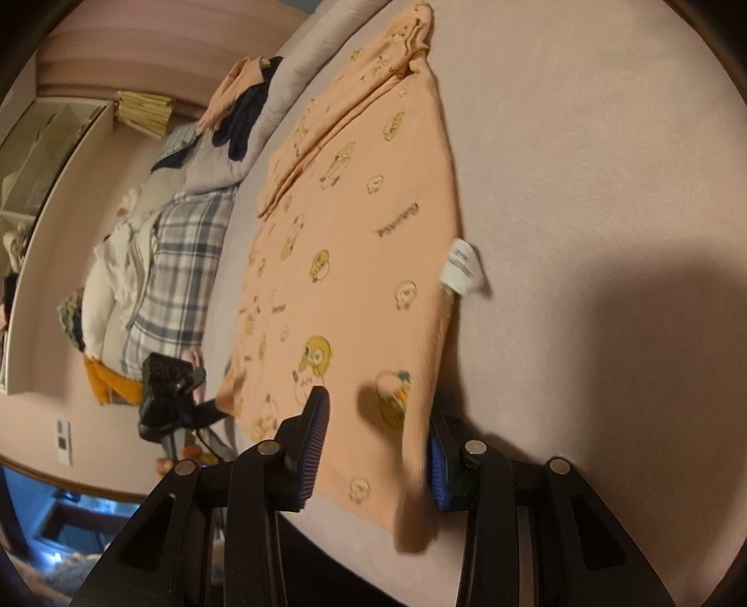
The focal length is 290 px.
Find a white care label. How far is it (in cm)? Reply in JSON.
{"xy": [462, 277], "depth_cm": 8.1}
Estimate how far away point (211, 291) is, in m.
0.615
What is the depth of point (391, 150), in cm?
12.1
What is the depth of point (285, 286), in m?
0.198
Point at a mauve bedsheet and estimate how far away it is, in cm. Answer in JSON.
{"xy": [597, 193], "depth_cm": 5.4}
